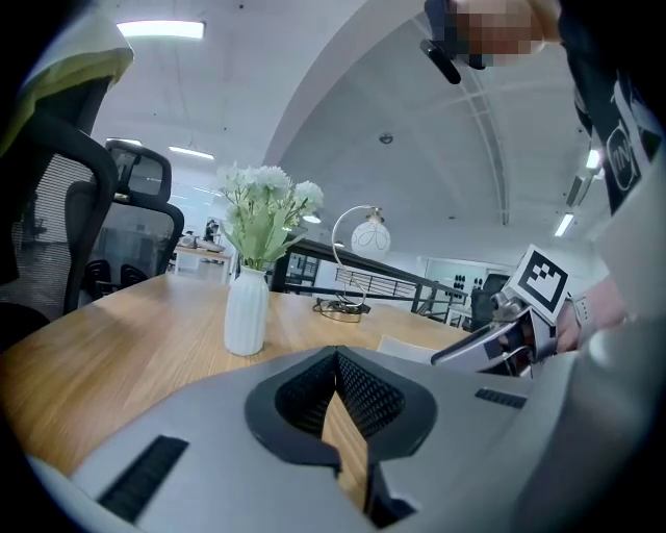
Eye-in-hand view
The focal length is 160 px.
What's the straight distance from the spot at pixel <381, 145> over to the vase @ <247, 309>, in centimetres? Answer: 349.3
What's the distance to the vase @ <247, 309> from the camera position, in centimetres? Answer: 19.4
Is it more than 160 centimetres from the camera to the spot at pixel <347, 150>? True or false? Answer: True
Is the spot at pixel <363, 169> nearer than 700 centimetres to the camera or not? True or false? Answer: True
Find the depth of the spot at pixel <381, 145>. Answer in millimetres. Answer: 2501
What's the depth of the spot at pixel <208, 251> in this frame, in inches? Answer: 72.3
